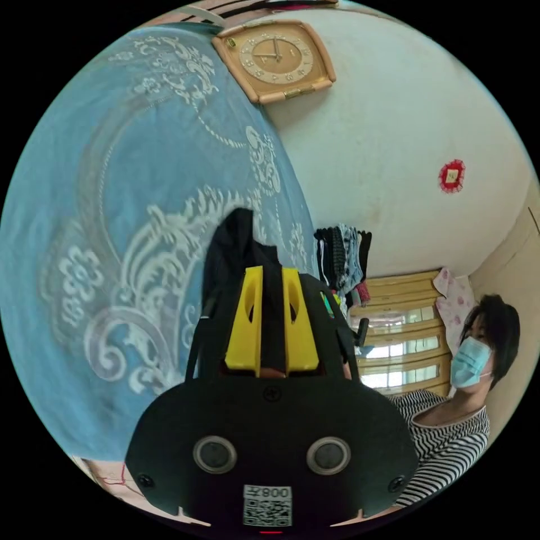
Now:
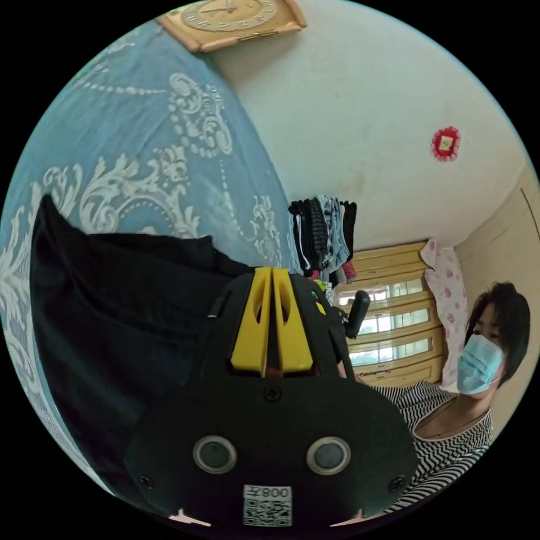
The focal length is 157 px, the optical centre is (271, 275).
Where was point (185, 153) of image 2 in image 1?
[260, 193]
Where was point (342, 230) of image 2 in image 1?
[358, 256]
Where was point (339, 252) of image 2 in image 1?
[354, 273]
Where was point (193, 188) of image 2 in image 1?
[264, 216]
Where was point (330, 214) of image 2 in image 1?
[349, 241]
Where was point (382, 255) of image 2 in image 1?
[396, 282]
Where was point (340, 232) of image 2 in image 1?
[356, 256]
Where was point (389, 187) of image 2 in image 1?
[402, 219]
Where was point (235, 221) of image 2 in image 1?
[282, 239]
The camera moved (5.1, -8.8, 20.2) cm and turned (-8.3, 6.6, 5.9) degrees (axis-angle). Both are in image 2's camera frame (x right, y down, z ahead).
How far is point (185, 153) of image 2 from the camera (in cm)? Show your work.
In image 1: (260, 193)
Lens distortion: too large to triangulate
Depth ≈ 23.3 cm
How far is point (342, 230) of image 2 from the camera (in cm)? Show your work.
In image 1: (358, 256)
Lens distortion: too large to triangulate
Depth ≈ 101.0 cm
